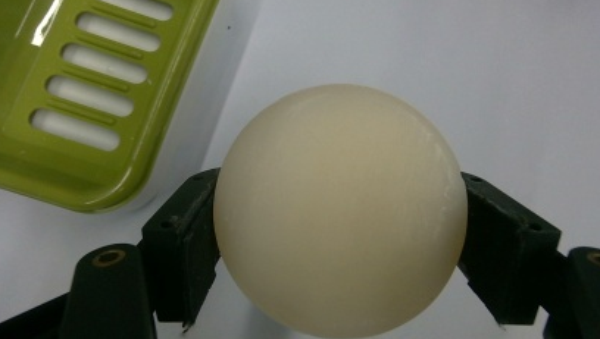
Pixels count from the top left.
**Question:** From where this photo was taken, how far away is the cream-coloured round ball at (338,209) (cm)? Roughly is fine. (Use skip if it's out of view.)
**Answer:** about 7 centimeters

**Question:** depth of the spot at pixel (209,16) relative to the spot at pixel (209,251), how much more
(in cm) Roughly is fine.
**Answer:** about 6 centimeters

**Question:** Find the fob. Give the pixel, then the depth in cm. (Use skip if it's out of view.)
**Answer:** skip

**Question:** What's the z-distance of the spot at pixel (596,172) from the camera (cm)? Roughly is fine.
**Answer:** about 18 centimeters

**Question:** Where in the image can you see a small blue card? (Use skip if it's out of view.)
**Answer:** skip

